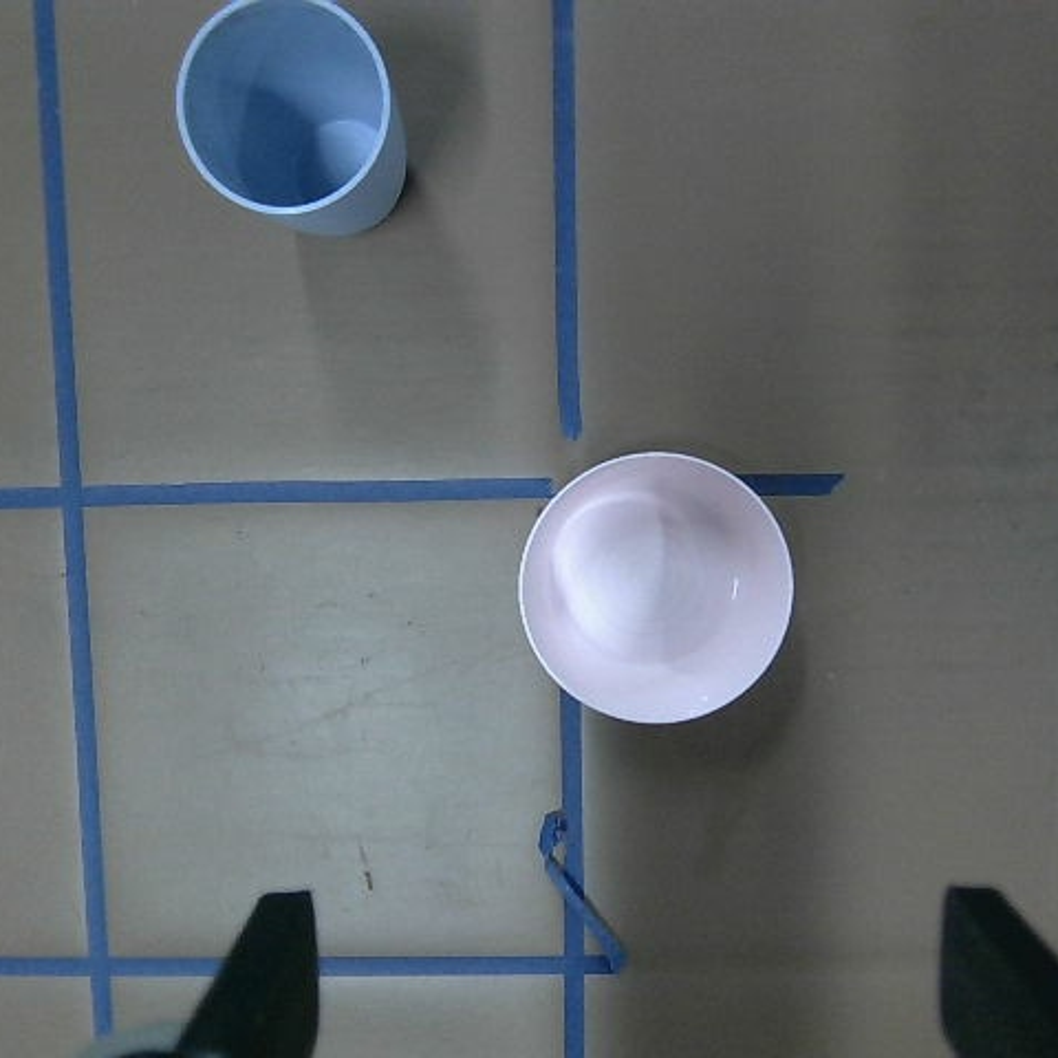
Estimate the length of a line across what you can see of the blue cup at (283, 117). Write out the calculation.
Actual size ≈ 8.3 cm
Edge pixels: (177, 117), (400, 117)
Size in the image = 400 − 177 = 223 px
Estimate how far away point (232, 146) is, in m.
0.415
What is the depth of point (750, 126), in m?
0.464
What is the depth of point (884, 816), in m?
0.497
